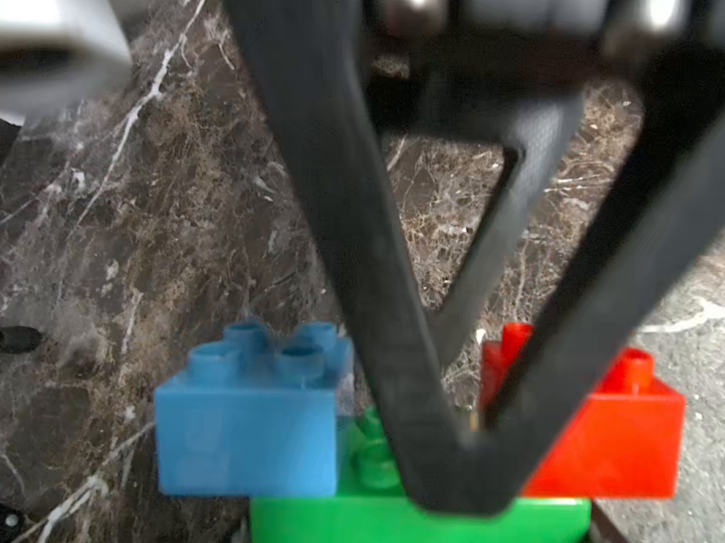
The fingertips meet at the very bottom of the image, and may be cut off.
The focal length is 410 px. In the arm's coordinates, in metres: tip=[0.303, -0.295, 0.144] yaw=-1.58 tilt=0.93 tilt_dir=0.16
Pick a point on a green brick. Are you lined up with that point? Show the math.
Green brick: at (360, 540)
Going straight down, the gripper lands at: (409, 511)
Error right in the picture ≈ -0.004 m
Error up in the picture ≈ -0.003 m
Picture right, in the arm's axes = (cos(yaw), sin(yaw)) = (cos(-1.58), sin(-1.58)) = (-0.009, -1.000)
Picture up, in the arm's axes = (-sin(yaw), cos(yaw)) = (1.000, -0.009)
Move = error right × picture right + error up × picture up = -0.004 × (-0.009, -1.000) + (-0.003) × (1.000, -0.009) = (-0.003, 0.004) m
Goal = tip + move = (0.303, -0.295) + (-0.003, 0.004) = (0.300, -0.291) m
Distance to move = √((-0.003)² + 0.004²) = 0.005 m
Lined up (within 0.02 m)? 0.005 < 0.02, so yes
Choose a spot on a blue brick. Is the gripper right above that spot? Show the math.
Blue brick: at (246, 413)
Going straight down, the gripper lands at: (409, 511)
Error right in the picture ≈ -0.020 m
Error up in the picture ≈ 0.016 m
Picture right, in the arm's axes = (cos(yaw), sin(yaw)) = (cos(-1.58), sin(-1.58)) = (-0.009, -1.000)
Picture up, in the arm's axes = (-sin(yaw), cos(yaw)) = (1.000, -0.009)
Move = error right × picture right + error up × picture up = -0.020 × (-0.009, -1.000) + 0.016 × (1.000, -0.009) = (0.016, 0.020) m
Goal = tip + move = (0.303, -0.295) + (0.016, 0.020) = (0.319, -0.275) m
Distance to move = √(0.016² + 0.020²) = 0.026 m
Lined up (within 0.02 m)? 0.026 ≥ 0.02, so no
